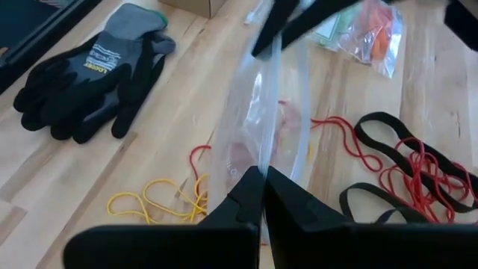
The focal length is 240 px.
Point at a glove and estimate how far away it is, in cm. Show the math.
Pixel: (88, 86)
Edge pixels: (61, 54), (144, 101)
Apparent span = √((144 - 61)² + (101 - 54)²) = 95 px
Actual span ≈ 12.8 cm
Depth = focal length · actual span / apparent span = 240 · 12.8 / 95 = 32.3 cm
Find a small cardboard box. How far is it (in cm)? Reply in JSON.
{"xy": [208, 12], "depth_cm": 38.4}
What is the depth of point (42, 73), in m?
0.295
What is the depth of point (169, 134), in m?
0.292
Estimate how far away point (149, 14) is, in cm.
35.6
